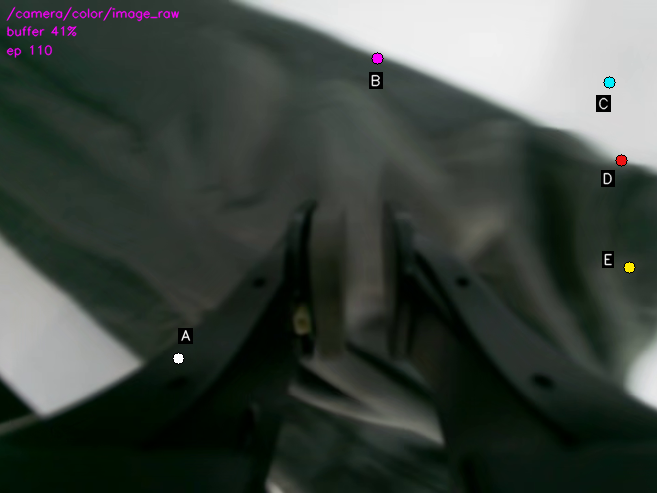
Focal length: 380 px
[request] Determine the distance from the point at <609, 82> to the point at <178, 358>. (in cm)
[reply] 21.0 cm
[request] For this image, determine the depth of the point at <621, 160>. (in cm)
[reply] Roughly 16.3 cm from the viewpoint.
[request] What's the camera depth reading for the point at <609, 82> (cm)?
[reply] Approximately 16.5 cm.
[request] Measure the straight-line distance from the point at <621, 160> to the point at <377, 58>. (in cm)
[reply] ~12.9 cm
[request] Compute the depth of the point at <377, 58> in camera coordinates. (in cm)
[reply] The point at <377, 58> sits about 19.6 cm away.
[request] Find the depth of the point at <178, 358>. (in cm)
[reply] It's about 6.4 cm away.
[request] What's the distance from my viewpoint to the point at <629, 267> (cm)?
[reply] Maybe 15.8 cm.
